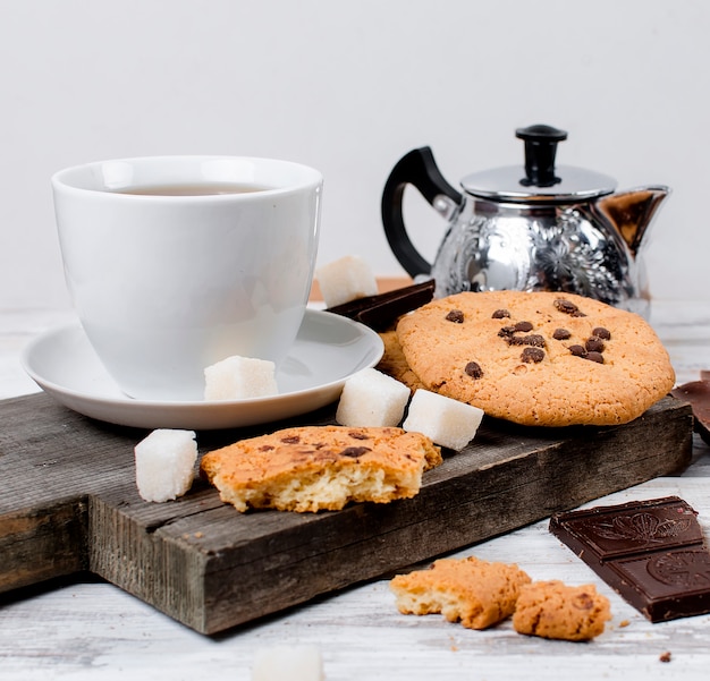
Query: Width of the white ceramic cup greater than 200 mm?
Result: No.
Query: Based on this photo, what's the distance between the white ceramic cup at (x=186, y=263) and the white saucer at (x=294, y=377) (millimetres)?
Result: 88
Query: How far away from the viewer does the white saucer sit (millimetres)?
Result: 682
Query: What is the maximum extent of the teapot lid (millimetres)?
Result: 75
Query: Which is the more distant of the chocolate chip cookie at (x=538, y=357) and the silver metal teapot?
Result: silver metal teapot
